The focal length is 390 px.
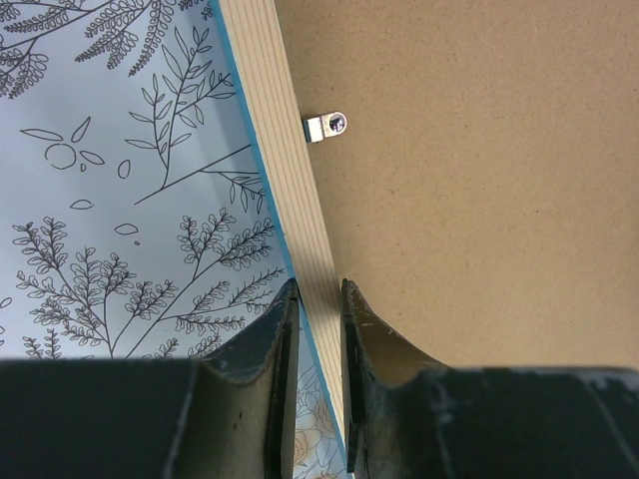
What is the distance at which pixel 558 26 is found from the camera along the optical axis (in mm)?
148

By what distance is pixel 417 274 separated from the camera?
0.555ft

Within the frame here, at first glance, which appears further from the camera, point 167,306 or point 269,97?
point 167,306

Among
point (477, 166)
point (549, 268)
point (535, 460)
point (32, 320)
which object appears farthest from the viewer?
point (549, 268)

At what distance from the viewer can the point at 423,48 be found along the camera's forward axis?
13.5 cm

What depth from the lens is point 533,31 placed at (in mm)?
145

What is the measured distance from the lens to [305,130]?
127 mm

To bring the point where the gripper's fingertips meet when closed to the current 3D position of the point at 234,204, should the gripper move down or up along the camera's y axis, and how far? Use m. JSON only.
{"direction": "up", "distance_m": 0.033}

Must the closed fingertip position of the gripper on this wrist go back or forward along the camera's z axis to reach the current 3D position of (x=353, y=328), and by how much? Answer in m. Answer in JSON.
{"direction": "back", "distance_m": 0.053}

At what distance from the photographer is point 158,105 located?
0.403 ft

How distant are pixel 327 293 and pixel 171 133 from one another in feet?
0.251

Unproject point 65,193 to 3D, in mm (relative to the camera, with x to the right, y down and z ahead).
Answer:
(-83, -15, 123)

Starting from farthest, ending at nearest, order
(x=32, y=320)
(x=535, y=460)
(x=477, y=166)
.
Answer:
(x=477, y=166), (x=32, y=320), (x=535, y=460)

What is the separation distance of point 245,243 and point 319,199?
1.31 inches

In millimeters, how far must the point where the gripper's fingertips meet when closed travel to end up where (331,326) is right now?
14

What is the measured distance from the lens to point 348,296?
124 millimetres

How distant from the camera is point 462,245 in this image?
0.560 ft

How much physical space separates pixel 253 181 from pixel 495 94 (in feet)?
0.322

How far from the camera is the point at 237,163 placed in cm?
13.7

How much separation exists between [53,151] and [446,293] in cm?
15.9

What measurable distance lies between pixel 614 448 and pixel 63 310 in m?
0.156

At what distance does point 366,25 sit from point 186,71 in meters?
0.060

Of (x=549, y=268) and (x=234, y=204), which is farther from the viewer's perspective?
(x=549, y=268)

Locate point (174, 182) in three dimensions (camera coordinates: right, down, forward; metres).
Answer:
(-0.051, -0.020, 0.132)

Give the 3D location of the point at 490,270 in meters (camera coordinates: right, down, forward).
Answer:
(0.077, 0.014, 0.181)

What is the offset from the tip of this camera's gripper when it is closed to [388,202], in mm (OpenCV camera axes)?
(27, -35, 3)

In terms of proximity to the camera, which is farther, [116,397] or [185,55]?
[185,55]
